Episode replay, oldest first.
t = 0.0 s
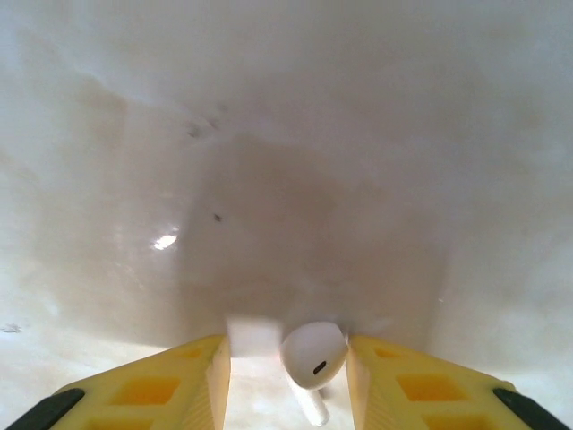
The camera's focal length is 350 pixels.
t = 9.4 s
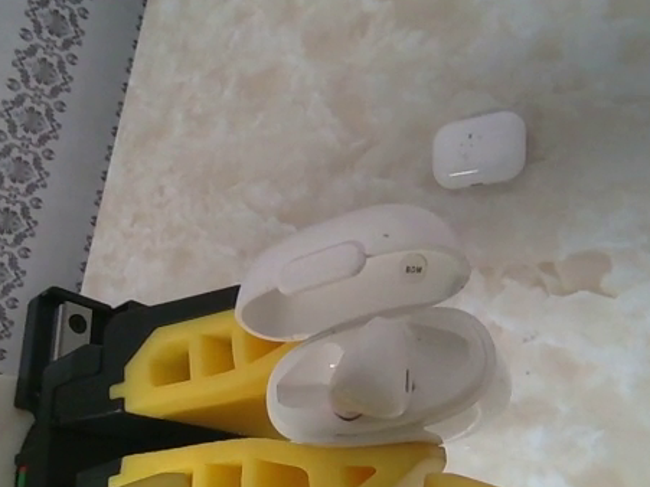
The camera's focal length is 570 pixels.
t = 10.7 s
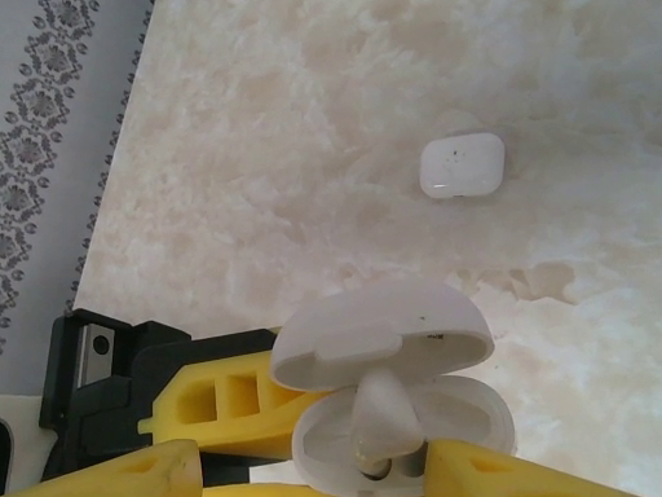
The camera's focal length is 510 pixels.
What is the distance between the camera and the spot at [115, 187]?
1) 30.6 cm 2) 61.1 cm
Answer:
2) 61.1 cm
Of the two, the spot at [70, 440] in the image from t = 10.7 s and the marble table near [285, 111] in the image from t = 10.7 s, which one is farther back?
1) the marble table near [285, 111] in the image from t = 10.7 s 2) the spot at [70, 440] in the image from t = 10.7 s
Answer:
1) the marble table near [285, 111] in the image from t = 10.7 s
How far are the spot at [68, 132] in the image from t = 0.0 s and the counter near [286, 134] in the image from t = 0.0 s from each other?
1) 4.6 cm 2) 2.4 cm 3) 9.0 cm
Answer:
1) 4.6 cm
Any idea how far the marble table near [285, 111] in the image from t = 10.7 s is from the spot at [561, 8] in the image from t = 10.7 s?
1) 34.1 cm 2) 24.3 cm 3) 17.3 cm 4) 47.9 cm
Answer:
2) 24.3 cm
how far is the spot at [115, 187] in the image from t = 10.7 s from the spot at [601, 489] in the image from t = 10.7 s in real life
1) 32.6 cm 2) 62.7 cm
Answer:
2) 62.7 cm
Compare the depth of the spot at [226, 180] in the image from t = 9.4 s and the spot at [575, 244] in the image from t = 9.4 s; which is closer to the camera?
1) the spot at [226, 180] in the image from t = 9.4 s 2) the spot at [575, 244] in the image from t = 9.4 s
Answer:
2) the spot at [575, 244] in the image from t = 9.4 s
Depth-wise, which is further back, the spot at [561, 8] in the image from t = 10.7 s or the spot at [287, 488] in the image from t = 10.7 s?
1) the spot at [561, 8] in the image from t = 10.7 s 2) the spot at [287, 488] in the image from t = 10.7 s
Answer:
1) the spot at [561, 8] in the image from t = 10.7 s
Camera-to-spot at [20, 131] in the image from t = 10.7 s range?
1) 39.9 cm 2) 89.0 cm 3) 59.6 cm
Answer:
3) 59.6 cm
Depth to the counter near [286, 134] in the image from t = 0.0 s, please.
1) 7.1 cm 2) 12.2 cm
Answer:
1) 7.1 cm
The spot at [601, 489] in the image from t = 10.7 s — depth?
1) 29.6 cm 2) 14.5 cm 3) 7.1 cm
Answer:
3) 7.1 cm
